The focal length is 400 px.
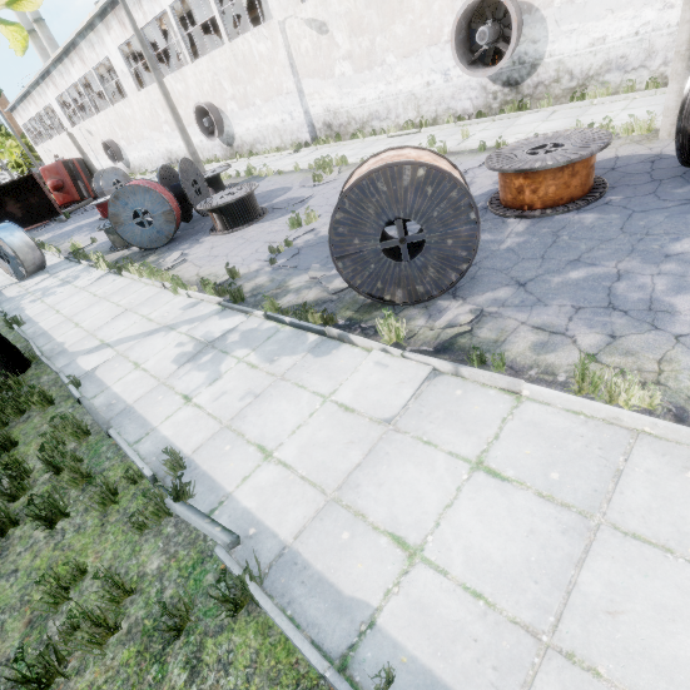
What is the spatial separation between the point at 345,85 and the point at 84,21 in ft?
74.2

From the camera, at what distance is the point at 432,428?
422 centimetres

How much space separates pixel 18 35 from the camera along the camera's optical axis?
49.6 inches

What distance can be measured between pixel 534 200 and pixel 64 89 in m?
46.1

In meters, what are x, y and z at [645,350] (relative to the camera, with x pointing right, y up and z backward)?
(3.15, -0.06, -4.30)

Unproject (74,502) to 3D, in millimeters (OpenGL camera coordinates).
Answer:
(-3340, -1953, -4796)

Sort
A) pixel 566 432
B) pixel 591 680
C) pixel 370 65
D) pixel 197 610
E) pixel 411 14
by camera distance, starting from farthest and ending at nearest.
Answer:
pixel 370 65 > pixel 411 14 > pixel 566 432 > pixel 197 610 > pixel 591 680

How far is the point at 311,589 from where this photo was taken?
127 inches

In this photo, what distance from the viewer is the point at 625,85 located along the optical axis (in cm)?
1215

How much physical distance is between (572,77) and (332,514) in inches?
597

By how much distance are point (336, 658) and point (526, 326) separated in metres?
4.13

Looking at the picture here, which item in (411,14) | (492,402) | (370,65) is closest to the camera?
(492,402)

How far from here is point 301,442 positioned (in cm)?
457

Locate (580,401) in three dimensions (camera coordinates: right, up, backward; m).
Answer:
(2.22, -0.54, -3.83)

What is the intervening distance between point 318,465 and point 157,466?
2192 mm

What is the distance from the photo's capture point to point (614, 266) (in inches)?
222

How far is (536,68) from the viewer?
13.3 m

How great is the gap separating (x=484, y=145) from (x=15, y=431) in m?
12.9

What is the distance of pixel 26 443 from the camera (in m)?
6.15

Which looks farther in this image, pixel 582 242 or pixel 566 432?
pixel 582 242

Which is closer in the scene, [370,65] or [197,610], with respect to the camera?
[197,610]

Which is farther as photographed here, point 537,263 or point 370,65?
point 370,65

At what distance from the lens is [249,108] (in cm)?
2265
